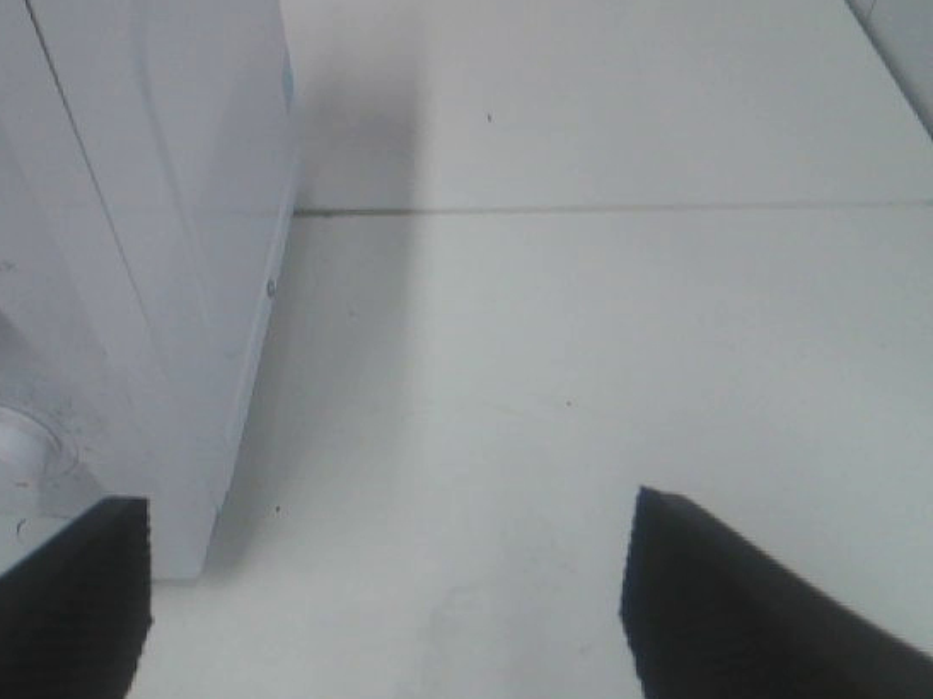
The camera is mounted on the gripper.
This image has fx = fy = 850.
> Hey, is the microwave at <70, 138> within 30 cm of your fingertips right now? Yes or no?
yes
